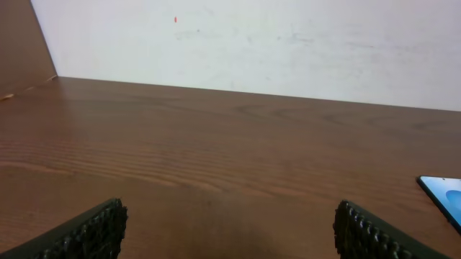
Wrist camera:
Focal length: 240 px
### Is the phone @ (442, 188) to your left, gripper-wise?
No

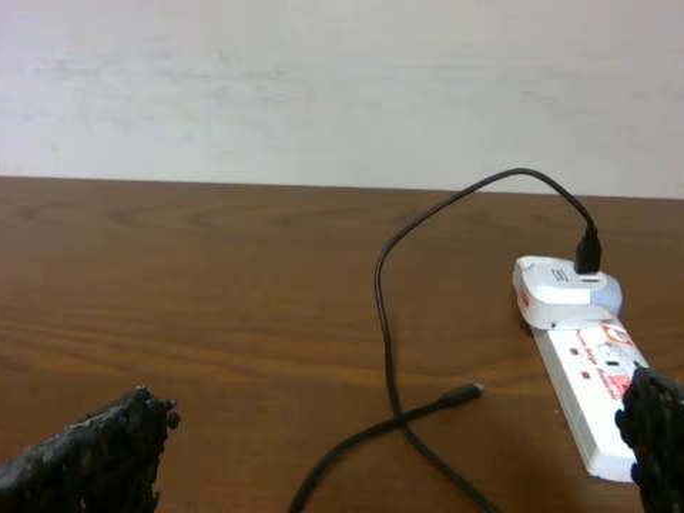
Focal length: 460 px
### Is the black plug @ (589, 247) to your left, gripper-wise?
No

